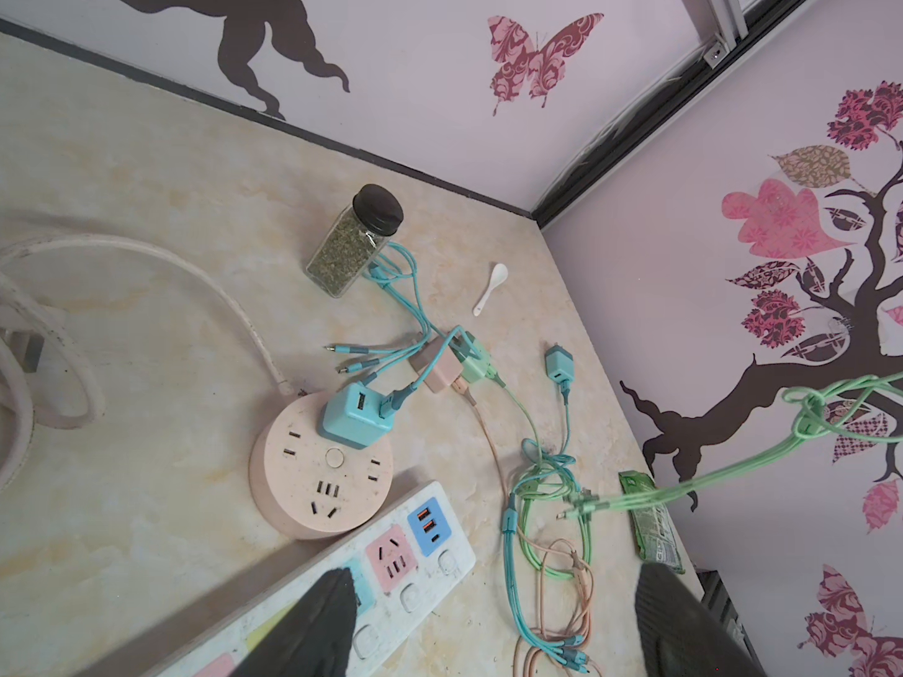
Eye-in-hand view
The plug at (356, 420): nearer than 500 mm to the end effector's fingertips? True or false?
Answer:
True
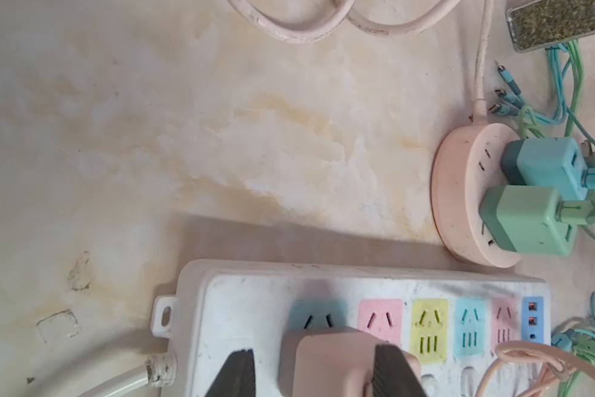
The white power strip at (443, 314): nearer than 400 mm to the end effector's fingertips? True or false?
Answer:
True
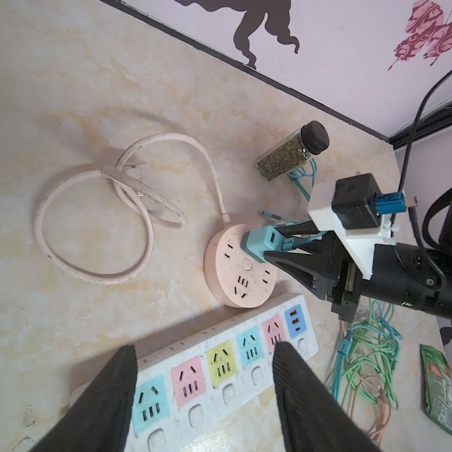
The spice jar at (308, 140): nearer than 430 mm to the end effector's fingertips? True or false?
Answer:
True
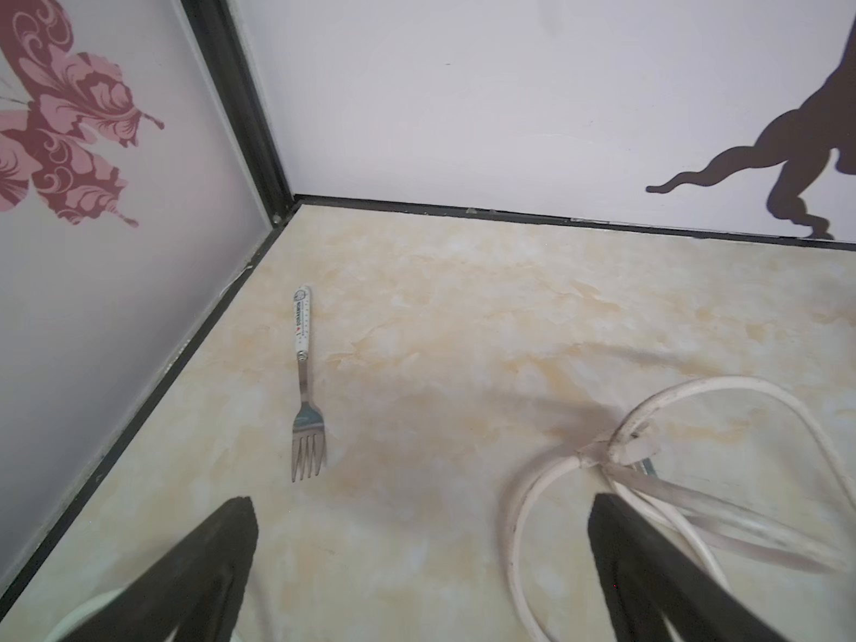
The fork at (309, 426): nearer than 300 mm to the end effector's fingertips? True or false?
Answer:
True
